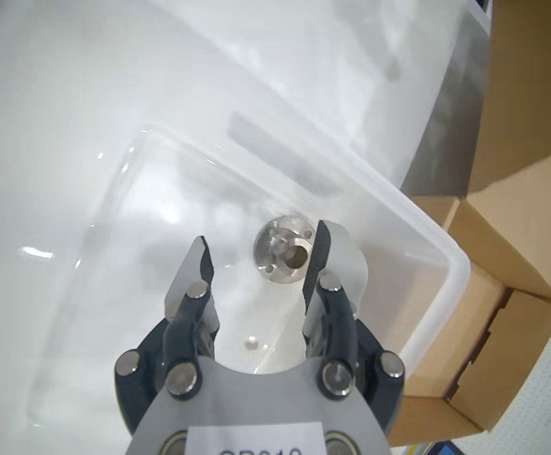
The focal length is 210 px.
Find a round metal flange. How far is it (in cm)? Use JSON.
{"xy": [282, 250], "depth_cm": 18.3}
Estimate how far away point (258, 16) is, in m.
0.142
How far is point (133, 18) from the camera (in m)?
0.123
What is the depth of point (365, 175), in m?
0.190
